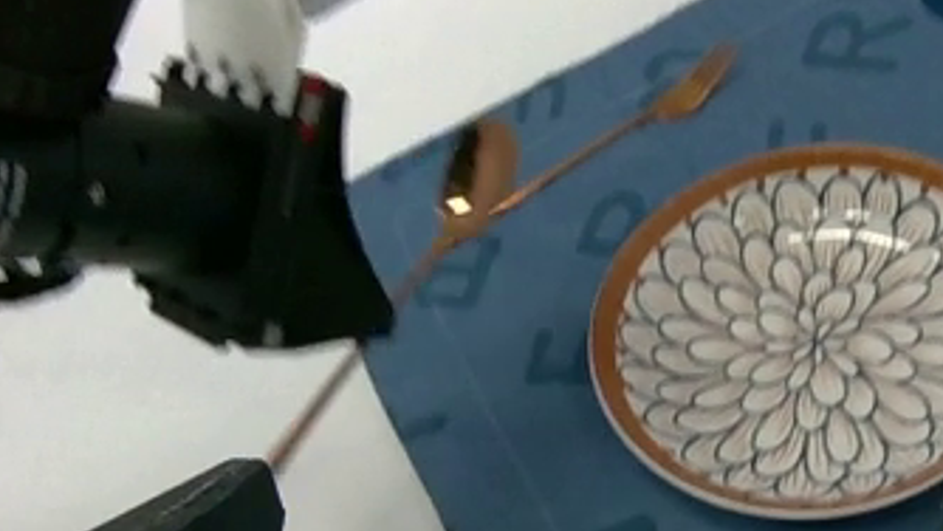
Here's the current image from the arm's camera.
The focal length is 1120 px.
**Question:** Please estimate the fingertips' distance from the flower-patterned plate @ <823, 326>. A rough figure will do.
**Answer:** 40 centimetres

